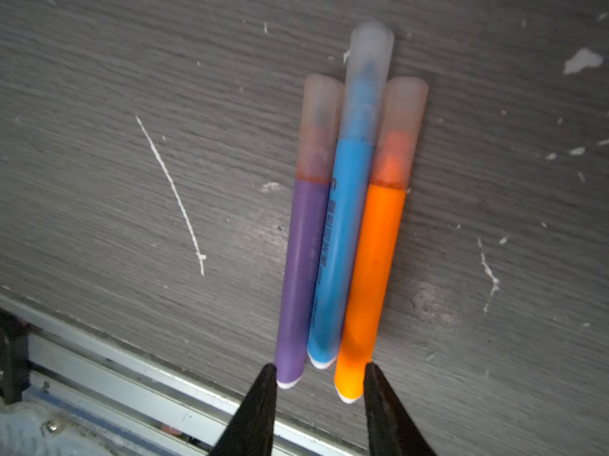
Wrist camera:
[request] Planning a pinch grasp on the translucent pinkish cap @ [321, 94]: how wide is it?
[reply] Close to 0.6 inches.
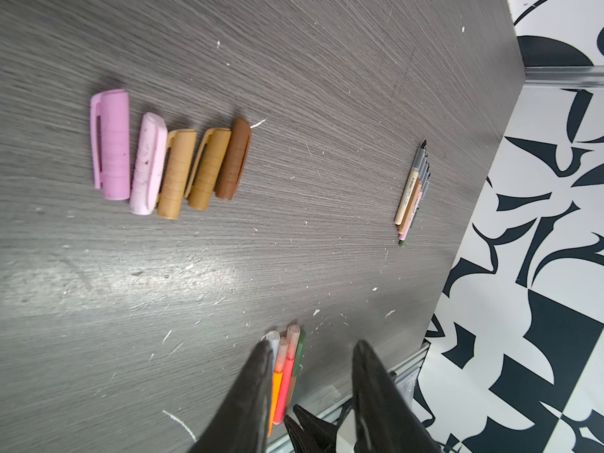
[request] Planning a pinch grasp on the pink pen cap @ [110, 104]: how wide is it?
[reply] Close to 0.8 inches.
